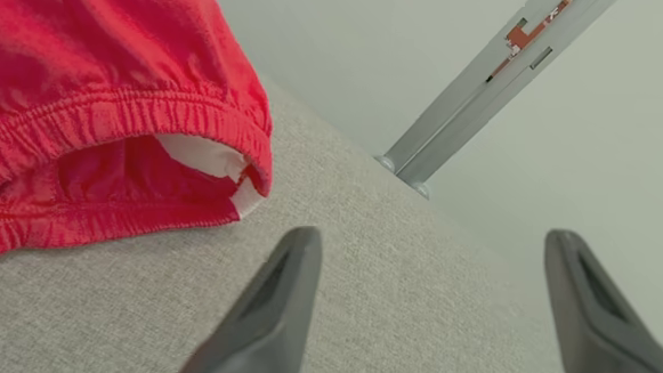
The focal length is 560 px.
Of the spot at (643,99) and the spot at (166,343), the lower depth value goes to the spot at (166,343).
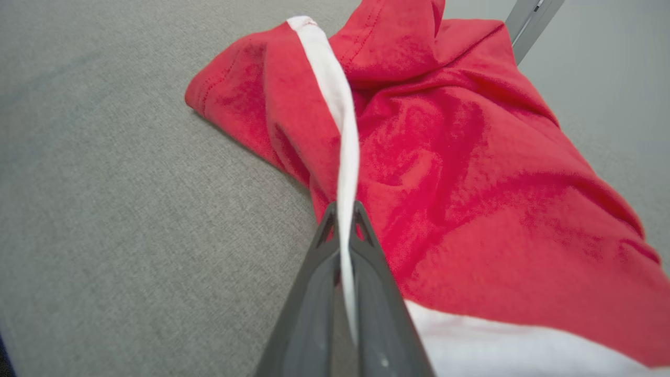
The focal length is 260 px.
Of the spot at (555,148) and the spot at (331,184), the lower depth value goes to the spot at (331,184).
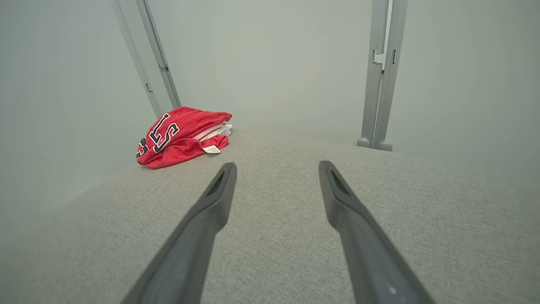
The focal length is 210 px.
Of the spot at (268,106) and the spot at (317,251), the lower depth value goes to the spot at (317,251).
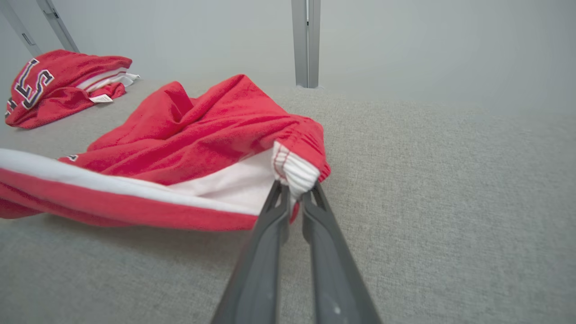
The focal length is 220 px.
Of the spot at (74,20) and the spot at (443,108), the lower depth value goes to the spot at (443,108).
